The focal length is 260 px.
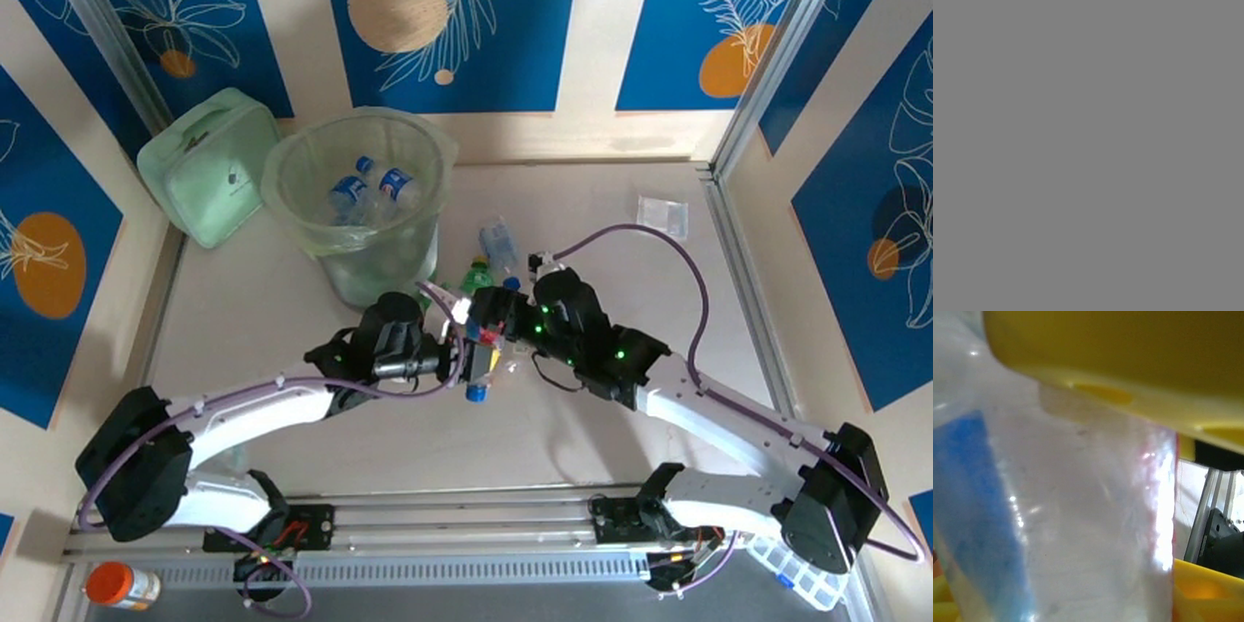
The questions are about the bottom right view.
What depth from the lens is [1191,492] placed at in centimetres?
45.5

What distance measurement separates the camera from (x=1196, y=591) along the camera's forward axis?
0.072 metres

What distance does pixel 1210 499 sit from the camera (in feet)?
1.557

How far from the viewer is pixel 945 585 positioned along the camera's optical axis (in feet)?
0.211

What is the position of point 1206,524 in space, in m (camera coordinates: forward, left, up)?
(0.430, -0.196, -0.097)

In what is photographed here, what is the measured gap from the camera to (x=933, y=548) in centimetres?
16.2

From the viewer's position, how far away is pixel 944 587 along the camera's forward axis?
0.064 metres

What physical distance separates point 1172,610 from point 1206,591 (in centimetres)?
1.8

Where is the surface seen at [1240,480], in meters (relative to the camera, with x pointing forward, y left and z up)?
(0.577, -0.340, -0.033)

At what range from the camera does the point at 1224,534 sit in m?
0.433

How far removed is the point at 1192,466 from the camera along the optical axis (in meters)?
0.504

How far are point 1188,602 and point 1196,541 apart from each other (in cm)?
37.5

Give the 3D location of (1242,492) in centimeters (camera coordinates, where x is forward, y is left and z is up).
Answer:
(55.6, -33.2, -5.7)

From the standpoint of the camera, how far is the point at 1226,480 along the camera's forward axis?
54.6 cm
